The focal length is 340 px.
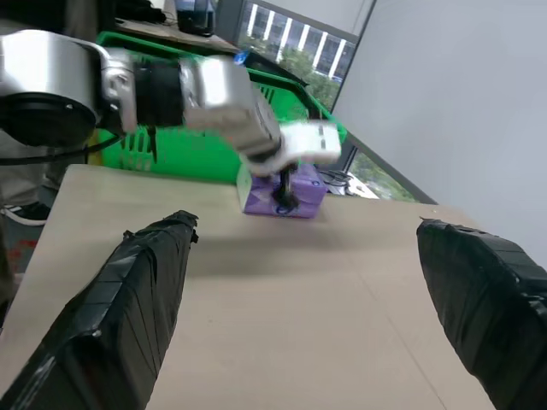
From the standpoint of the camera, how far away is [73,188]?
43.5cm

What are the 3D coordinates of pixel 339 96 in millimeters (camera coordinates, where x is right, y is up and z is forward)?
(246, 390, 1206)

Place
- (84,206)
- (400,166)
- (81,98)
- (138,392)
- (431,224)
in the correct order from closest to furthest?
(138,392), (431,224), (81,98), (84,206), (400,166)

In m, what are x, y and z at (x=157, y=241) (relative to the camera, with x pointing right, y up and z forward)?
(-0.026, -0.008, 0.077)

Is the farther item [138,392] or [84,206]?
[84,206]

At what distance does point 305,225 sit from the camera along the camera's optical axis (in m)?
0.494

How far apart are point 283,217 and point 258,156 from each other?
13.3 centimetres

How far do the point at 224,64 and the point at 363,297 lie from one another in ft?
0.969

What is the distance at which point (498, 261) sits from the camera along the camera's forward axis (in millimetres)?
68

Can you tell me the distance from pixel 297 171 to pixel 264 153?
0.115 m

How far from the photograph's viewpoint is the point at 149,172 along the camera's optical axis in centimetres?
50.8

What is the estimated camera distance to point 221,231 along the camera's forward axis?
0.432 meters

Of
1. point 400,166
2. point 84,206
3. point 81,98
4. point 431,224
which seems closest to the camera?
point 431,224

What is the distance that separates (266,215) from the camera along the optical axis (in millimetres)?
490

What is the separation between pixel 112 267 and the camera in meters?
0.067

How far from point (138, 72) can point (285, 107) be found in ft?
1.549

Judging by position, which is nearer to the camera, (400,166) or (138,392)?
(138,392)

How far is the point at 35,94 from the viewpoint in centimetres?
21.8

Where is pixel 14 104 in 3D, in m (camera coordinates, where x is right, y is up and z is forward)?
(-0.168, 0.066, 0.218)

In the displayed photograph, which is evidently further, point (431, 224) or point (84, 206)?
point (84, 206)

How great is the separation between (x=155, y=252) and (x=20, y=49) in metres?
0.235

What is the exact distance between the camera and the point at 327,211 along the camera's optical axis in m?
0.545
